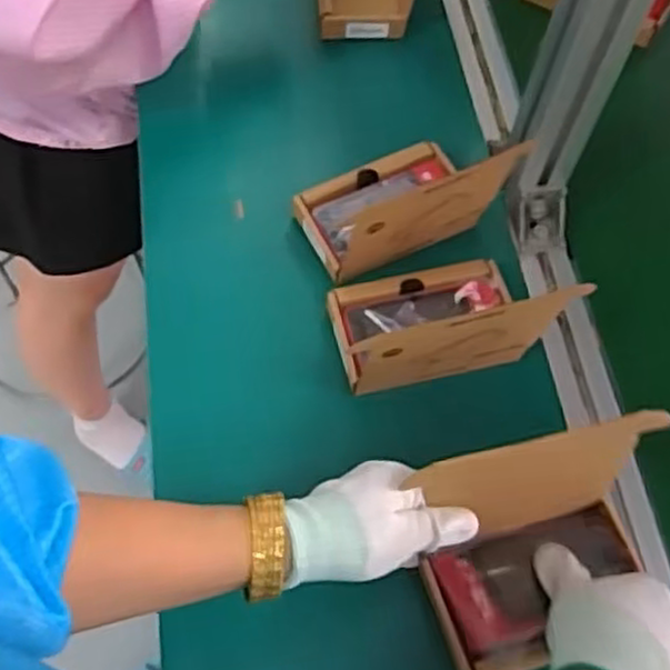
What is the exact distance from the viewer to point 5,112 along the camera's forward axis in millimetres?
761

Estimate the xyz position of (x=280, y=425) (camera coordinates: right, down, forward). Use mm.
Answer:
(-44, 70, 616)

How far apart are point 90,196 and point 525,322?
19.80 inches

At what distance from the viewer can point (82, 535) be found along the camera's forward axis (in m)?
0.389

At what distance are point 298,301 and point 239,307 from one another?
5.0 centimetres

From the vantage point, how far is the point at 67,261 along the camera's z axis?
90.8cm

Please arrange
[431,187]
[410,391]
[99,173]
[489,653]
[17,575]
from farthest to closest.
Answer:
[99,173], [410,391], [431,187], [489,653], [17,575]

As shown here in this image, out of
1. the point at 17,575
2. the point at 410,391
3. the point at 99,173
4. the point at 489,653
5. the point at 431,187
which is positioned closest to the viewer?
the point at 17,575

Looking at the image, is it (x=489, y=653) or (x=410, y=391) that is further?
(x=410, y=391)

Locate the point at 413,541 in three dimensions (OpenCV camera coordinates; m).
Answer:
(0.044, 0.120, 0.469)

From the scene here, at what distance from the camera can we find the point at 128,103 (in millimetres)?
789

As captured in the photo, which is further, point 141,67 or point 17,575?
point 141,67

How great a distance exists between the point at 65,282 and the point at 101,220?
0.212m

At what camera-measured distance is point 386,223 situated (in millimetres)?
575

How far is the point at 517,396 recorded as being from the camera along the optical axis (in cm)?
61.6

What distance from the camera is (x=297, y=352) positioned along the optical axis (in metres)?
0.642

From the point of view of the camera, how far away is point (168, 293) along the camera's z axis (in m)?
0.678

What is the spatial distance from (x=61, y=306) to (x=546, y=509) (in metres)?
0.743

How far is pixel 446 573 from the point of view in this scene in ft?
1.741

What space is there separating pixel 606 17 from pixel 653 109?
1.054 ft

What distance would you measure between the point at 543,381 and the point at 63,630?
0.396 meters

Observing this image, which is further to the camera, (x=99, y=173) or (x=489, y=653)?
(x=99, y=173)

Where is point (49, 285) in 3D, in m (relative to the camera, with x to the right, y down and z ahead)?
(-0.387, -0.066, 1.057)
